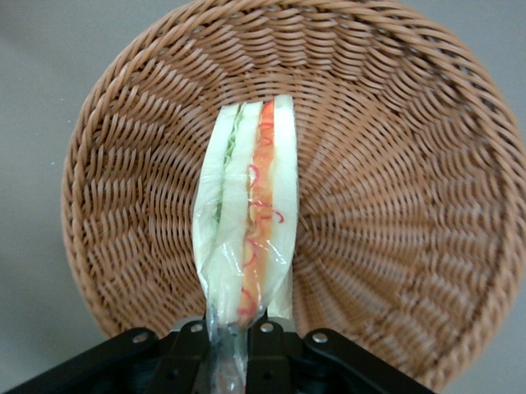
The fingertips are 4 in off the table.
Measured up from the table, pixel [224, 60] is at 1 in.
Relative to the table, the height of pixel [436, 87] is 2 in.
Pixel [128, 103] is 2 in above the table.
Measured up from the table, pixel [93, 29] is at 0 in.
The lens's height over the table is 10 in.
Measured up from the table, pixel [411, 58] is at 2 in.
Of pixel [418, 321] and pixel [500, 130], pixel [500, 130] is higher.
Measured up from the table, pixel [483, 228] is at 2 in.
